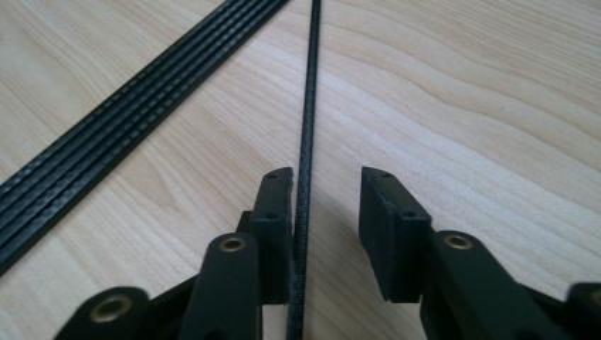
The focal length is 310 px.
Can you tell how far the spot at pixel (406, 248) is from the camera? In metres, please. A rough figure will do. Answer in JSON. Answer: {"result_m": 0.07}
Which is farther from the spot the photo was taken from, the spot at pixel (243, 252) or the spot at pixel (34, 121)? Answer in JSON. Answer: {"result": "spot at pixel (34, 121)"}
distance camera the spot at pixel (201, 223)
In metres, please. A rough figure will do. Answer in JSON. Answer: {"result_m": 0.12}
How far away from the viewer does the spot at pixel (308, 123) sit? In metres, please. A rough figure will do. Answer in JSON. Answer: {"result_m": 0.13}
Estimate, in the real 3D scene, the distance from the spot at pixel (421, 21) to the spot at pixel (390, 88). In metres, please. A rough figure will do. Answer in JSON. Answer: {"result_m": 0.04}
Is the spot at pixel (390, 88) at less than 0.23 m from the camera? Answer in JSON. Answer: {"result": true}
